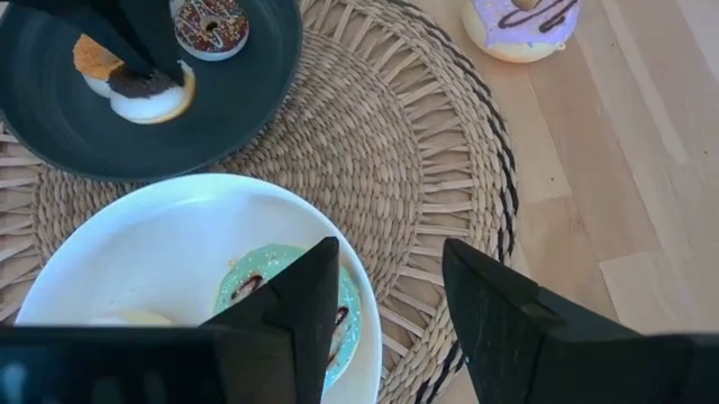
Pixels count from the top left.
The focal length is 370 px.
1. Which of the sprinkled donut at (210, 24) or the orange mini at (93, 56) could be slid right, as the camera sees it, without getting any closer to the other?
the sprinkled donut
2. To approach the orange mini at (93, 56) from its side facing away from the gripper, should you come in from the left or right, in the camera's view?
left
